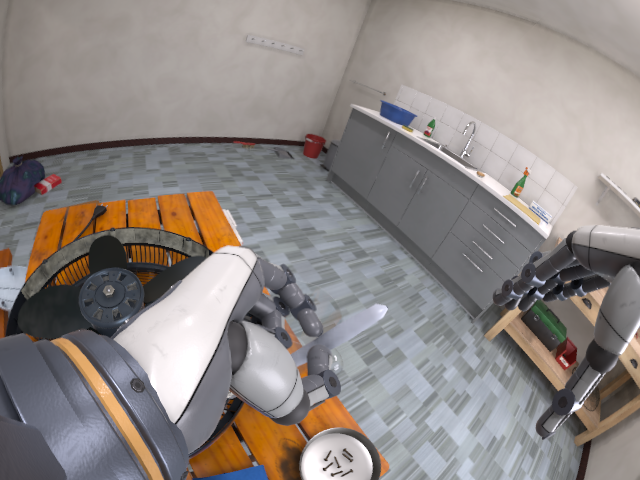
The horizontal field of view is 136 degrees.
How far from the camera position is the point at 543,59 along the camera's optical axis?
135.7cm

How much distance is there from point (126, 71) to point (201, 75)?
82.1 cm

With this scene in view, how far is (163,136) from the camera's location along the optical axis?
2.503 m

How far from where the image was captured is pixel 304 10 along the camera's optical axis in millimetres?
2322

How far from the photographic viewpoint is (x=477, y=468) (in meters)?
0.886

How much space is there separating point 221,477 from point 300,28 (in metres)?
3.575

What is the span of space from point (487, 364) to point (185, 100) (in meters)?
3.663

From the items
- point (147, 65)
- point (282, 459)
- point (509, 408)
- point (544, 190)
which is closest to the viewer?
point (282, 459)

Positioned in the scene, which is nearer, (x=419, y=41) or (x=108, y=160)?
(x=108, y=160)

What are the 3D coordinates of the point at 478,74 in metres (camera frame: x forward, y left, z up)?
(1.893, -1.489, 1.555)

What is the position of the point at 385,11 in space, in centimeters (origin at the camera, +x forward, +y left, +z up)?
(245.6, -82.0, 286.2)

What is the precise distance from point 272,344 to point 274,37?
331.9 cm

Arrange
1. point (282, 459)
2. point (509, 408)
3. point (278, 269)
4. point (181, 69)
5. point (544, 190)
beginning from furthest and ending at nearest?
point (181, 69), point (544, 190), point (509, 408), point (282, 459), point (278, 269)

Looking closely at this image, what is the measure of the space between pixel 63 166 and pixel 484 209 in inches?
143.92

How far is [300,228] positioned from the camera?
2096mm

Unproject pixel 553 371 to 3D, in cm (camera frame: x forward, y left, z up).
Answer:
(127.1, -170.0, -95.7)

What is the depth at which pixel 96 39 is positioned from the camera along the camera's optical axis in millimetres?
1373

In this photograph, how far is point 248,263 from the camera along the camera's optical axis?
12.6 cm

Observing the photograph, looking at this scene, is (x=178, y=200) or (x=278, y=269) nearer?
(x=278, y=269)

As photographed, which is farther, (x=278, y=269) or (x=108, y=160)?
(x=108, y=160)

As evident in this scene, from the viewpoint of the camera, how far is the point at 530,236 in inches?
55.42

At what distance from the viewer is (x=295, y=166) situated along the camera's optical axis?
3.046 meters

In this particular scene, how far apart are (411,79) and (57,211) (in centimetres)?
312.2
